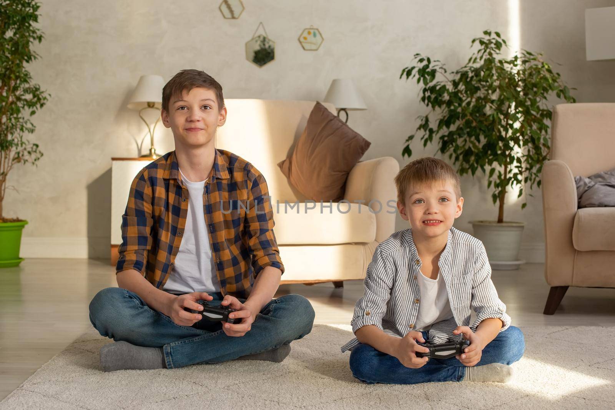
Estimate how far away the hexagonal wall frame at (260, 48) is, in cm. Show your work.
Endpoints: (260, 34), (260, 67)
Real span ≈ 21.8 cm
Apparent span = 67 - 34 = 33 px
Focal length ≈ 590 px
Depth = focal length * real span / apparent span = 590 * 21.8 / 33 = 389.8 cm
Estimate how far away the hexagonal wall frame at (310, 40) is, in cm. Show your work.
Endpoints: (297, 39), (323, 39)
Real span ≈ 17.3 cm
Apparent span = 323 - 297 = 26 px
Depth = focal length * real span / apparent span = 590 * 17.3 / 26 = 392.6 cm
